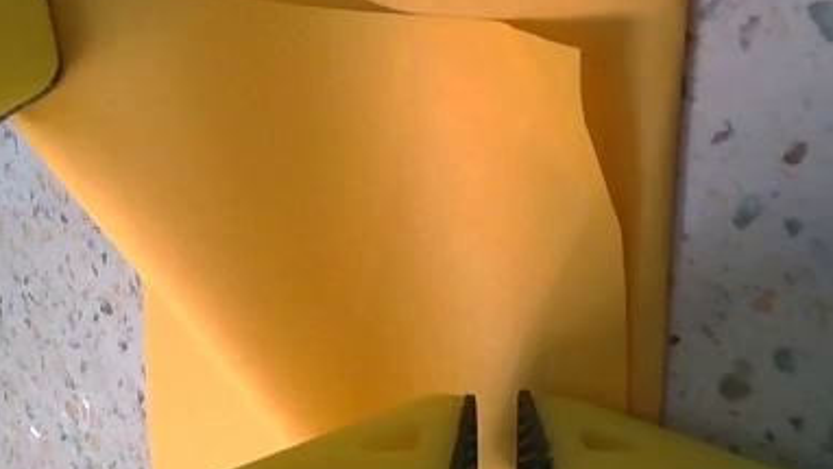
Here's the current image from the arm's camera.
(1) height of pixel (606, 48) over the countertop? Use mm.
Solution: 0 millimeters.
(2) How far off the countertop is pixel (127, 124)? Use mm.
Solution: 18 millimeters.
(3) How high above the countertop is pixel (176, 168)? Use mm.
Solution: 15 millimeters.
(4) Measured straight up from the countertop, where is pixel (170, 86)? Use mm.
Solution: 15 millimeters.
